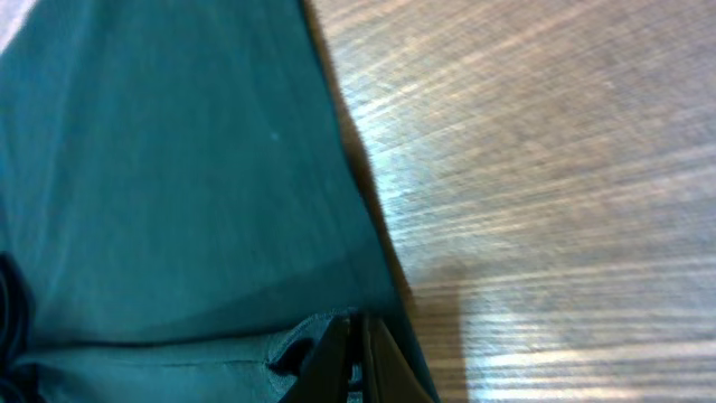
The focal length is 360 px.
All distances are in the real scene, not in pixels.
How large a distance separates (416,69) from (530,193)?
0.05 meters

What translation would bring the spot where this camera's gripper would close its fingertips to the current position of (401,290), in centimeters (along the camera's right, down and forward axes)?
(1.7, -0.2, 3.9)

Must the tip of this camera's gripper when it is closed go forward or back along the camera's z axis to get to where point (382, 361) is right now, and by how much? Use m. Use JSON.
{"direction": "back", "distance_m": 0.028}

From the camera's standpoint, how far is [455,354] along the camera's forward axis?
127 millimetres

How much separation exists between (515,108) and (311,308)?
11.0 centimetres

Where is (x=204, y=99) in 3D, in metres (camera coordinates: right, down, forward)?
(-0.070, -0.047, 0.168)

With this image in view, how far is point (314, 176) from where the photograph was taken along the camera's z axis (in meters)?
0.14

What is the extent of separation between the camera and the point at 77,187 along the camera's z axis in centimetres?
24.0

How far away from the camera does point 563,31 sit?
0.317ft

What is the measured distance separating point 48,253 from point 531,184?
0.34 m

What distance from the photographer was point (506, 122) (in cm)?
10.7

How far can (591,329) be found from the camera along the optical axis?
104mm

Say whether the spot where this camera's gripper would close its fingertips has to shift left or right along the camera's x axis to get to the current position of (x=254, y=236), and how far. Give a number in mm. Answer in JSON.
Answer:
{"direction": "left", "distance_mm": 45}

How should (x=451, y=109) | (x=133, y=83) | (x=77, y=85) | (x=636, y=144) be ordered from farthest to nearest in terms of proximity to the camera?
(x=77, y=85), (x=133, y=83), (x=451, y=109), (x=636, y=144)

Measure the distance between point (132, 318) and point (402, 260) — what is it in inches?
7.65

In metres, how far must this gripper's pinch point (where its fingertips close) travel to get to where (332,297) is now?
0.05

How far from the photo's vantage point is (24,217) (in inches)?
11.42

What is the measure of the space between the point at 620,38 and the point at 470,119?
4.1 cm

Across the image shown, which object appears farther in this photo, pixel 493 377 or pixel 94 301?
pixel 94 301

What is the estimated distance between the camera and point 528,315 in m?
0.11

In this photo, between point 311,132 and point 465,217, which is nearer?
point 465,217

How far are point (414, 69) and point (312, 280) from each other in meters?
0.09

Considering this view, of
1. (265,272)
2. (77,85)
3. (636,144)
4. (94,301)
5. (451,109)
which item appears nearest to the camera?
(636,144)

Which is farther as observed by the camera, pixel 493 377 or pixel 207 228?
pixel 207 228

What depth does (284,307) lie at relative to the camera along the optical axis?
0.534 feet

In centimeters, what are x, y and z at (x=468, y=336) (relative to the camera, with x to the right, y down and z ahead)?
(3.9, 4.6, 12.3)

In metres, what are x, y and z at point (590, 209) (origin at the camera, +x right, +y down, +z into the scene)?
(0.065, 0.003, 0.100)
